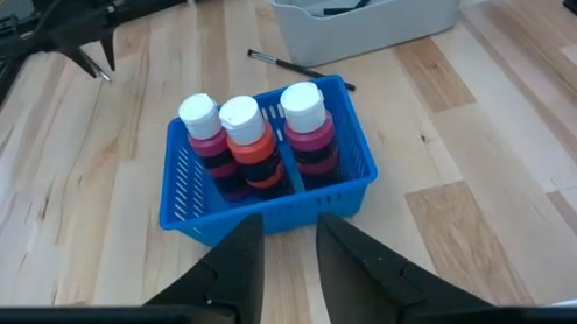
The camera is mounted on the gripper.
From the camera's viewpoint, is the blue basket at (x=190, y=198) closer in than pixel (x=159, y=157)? Yes.
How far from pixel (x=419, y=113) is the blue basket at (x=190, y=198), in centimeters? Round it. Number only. 21
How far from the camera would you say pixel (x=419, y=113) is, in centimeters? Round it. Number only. 35
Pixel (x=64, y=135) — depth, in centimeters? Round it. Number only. 45
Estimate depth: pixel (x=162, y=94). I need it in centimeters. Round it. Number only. 45
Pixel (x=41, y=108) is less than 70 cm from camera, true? Yes.
